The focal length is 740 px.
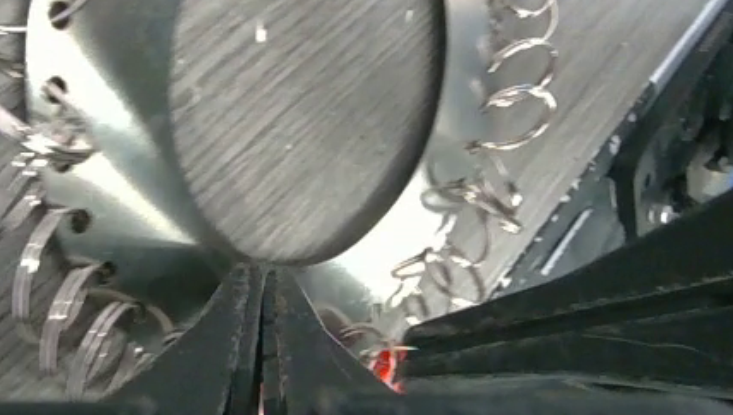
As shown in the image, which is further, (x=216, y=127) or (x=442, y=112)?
(x=442, y=112)

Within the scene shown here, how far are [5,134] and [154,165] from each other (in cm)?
2.9

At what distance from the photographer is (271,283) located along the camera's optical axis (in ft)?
0.42

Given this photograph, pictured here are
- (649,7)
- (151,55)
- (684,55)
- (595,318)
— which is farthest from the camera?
(684,55)

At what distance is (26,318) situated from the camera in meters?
0.12

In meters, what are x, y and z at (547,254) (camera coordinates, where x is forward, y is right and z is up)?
(0.280, 0.064, -0.017)

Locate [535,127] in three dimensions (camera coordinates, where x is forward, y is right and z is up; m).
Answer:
(0.249, 0.054, 0.026)

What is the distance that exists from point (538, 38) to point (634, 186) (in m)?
0.10

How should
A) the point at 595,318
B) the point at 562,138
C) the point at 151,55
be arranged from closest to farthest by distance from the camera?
the point at 151,55 → the point at 595,318 → the point at 562,138

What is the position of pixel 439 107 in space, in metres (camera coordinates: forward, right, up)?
(0.202, 0.019, 0.027)

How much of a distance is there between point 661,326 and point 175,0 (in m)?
0.10

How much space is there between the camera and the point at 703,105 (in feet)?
1.14

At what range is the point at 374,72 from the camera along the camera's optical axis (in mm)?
177

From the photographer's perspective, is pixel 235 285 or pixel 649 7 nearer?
pixel 235 285

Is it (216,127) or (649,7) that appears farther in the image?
(649,7)

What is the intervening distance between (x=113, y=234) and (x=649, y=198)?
0.26 meters

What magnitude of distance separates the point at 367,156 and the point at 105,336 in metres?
0.08

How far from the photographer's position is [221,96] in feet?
0.47

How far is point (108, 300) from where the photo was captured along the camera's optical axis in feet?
0.42

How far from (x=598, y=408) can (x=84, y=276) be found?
0.349ft

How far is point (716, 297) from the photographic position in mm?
137

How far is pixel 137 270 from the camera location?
0.440 feet

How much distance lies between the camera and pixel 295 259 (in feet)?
0.56
